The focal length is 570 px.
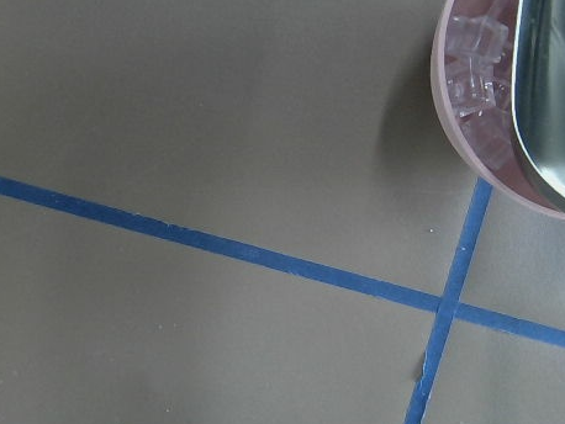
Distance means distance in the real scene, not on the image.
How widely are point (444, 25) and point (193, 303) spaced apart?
19.9 centimetres

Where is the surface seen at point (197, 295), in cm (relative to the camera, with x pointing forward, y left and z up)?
(32.8, 4.8, -4.8)

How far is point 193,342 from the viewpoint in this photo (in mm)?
330

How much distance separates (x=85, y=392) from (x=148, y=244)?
0.093 m

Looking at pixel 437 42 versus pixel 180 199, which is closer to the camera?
pixel 437 42

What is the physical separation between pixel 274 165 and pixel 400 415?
6.51 inches

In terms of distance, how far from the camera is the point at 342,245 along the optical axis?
1.083 feet

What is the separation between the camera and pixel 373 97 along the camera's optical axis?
0.325 metres

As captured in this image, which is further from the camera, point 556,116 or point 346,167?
point 346,167

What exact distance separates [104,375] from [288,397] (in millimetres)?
107

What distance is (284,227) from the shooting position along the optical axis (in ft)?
1.076

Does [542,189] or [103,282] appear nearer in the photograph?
[542,189]

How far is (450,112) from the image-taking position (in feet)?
0.846

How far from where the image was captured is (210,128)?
0.322m

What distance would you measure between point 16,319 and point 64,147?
0.334 ft

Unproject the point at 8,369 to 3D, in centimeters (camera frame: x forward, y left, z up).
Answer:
(32.7, 15.6, -9.0)

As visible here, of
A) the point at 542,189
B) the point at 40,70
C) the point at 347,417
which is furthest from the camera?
the point at 347,417

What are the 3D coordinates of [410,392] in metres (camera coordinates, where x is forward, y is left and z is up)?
(0.338, -0.075, -0.107)

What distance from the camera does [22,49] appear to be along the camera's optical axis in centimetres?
31.4

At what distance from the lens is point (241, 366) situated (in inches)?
13.09

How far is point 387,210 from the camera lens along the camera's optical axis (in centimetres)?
33.0

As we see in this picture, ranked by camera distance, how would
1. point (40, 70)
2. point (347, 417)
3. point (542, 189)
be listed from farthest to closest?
1. point (347, 417)
2. point (40, 70)
3. point (542, 189)

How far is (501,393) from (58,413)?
0.259m
